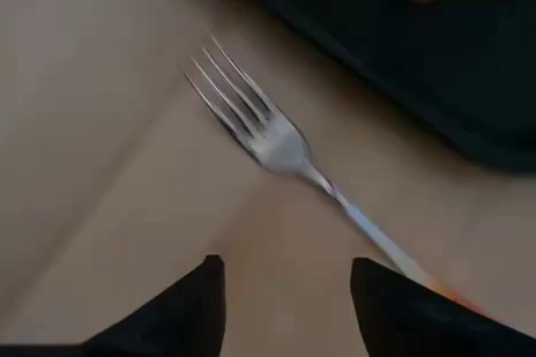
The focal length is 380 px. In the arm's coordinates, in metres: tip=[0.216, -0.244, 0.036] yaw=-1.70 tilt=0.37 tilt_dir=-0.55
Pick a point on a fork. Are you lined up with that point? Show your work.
Fork: at (287, 143)
Where the gripper would land: (265, 255)
Gap right in the image ≈ 0.009 m
Gap up in the image ≈ 0.047 m
Image right, in the arm's axes = (cos(yaw), sin(yaw)) = (cos(-1.70), sin(-1.70)) = (-0.129, -0.992)
Image up, in the arm's axes = (-sin(yaw), cos(yaw)) = (0.992, -0.129)
Move = gap right × image right + gap up × image up = 0.009 × (-0.129, -0.992) + 0.047 × (0.992, -0.129) = (0.045, -0.015) m
New position = tip + move = (0.216, -0.244) + (0.045, -0.015) = (0.261, -0.259) m
Distance to move = √(0.045² + (-0.015)²) = 0.047 m
Lined up (within 0.02 m)? 0.047 ≥ 0.02, so no
